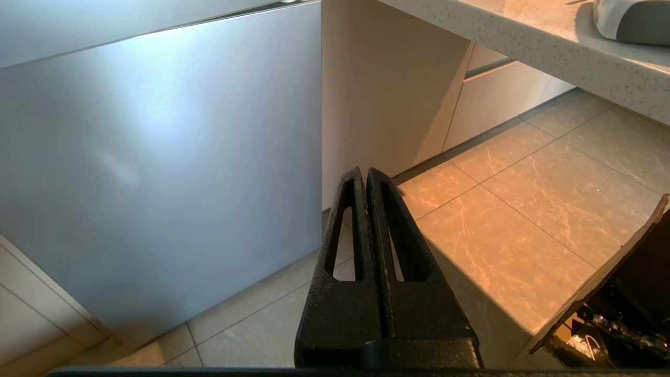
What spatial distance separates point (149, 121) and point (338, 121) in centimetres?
47.0

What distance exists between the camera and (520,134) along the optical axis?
5.041 feet

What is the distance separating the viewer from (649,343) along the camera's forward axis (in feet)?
2.732

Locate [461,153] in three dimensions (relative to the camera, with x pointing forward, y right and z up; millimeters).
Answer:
(1458, 542, 150)

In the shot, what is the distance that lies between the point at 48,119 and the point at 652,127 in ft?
7.292

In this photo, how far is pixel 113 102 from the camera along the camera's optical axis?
1.684 ft

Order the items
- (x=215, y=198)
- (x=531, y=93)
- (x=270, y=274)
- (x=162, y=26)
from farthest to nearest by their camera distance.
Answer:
(x=531, y=93), (x=270, y=274), (x=215, y=198), (x=162, y=26)

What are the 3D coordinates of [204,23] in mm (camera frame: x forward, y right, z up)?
(519, -204, 255)

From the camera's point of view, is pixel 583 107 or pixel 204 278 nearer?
pixel 204 278

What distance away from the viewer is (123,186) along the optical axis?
0.602m

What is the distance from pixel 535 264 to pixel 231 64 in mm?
1072

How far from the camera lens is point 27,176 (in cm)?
50.9

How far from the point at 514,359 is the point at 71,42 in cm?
114.7

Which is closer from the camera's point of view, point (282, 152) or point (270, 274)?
point (282, 152)

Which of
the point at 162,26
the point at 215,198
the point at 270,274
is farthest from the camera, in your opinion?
the point at 270,274

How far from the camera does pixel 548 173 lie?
136.5 centimetres

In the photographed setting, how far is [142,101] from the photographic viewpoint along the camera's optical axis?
0.535 m

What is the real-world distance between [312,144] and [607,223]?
3.707ft

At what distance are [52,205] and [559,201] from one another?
1492 millimetres

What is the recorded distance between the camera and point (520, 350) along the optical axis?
2.990 ft

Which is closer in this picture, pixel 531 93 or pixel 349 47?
pixel 349 47

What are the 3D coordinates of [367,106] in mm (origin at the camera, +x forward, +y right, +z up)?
(933, 86, 226)

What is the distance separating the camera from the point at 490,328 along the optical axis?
3.109 feet
